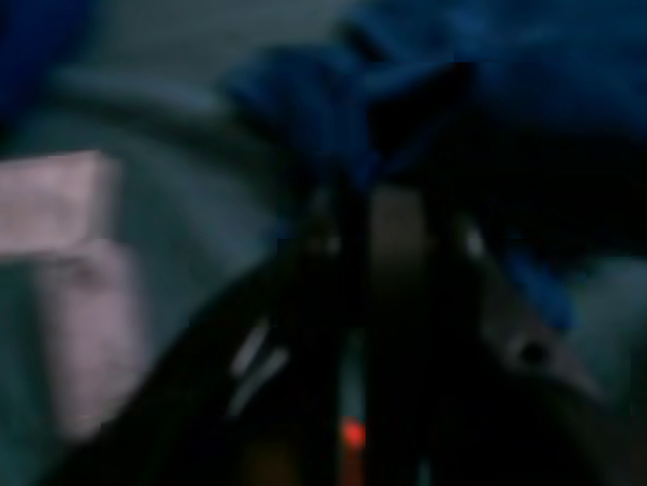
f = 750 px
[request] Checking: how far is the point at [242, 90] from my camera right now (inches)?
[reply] Close to 19.0 in.
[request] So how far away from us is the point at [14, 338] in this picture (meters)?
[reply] It's about 0.447 m away.
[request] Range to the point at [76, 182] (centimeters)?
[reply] Roughly 48.9 cm.
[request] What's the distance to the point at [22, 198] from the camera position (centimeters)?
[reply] The point at [22, 198] sits about 49.6 cm away.
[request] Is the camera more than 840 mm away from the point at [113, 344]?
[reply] no
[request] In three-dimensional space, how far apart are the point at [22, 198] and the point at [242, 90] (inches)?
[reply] My estimate is 6.1 in.
